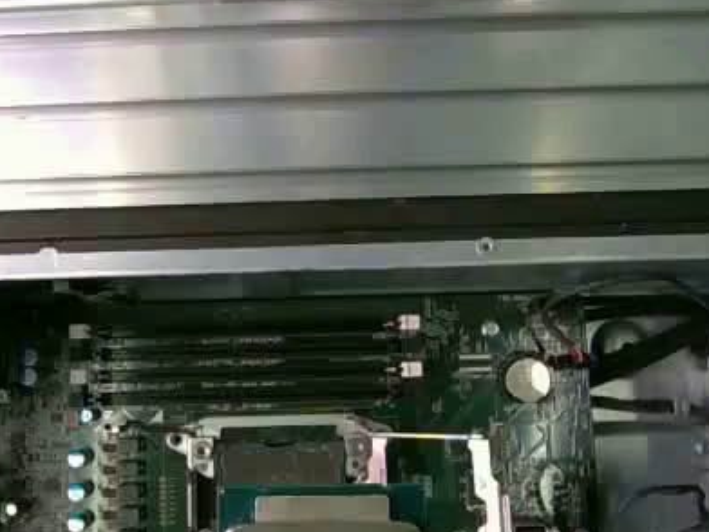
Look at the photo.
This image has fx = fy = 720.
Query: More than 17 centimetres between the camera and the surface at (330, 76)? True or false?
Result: true
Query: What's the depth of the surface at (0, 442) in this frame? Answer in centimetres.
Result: Estimated at 31.3 centimetres.
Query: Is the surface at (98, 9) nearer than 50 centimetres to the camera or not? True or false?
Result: true
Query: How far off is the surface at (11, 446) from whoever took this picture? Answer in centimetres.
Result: That's 31.2 centimetres.
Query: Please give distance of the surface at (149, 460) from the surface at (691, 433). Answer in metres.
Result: Just about 0.255 metres.
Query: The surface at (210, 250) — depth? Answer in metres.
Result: 0.184 metres or so.
